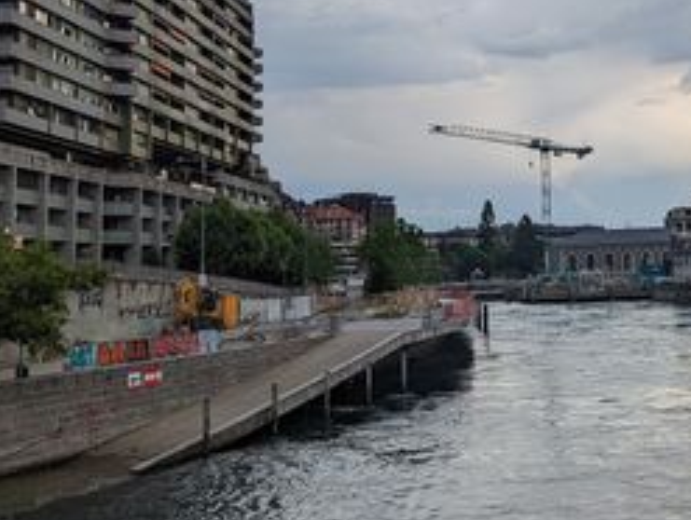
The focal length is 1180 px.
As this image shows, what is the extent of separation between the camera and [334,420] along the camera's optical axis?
72695mm

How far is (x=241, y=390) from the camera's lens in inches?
2824

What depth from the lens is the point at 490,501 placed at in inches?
1767

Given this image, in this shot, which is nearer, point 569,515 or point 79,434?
point 569,515

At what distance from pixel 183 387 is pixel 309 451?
9678 millimetres

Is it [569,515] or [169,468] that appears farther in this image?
[169,468]

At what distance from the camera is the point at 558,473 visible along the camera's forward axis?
1965 inches

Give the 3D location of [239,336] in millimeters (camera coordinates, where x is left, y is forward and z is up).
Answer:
(6906, 82627, -5022)

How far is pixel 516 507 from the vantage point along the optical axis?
43594mm

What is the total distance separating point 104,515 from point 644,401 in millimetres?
40352

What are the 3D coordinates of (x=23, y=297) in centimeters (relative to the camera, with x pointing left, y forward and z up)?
(1357, 5375, -144)

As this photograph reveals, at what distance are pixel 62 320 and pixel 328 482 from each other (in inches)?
584

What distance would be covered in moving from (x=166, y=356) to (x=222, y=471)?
1253 centimetres

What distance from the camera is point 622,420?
6535cm

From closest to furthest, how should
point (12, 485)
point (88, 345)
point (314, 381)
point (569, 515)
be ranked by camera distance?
point (569, 515)
point (12, 485)
point (88, 345)
point (314, 381)

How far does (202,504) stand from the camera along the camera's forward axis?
46.2m

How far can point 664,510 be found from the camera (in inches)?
1630

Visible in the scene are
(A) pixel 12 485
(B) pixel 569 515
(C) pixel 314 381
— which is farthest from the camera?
(C) pixel 314 381

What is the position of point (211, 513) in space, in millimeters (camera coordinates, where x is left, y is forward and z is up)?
(4592, 44622, -8913)

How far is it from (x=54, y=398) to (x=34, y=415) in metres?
1.41

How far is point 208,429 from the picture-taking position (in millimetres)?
58354

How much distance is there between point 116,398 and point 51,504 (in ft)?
41.6

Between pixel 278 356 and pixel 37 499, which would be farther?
pixel 278 356
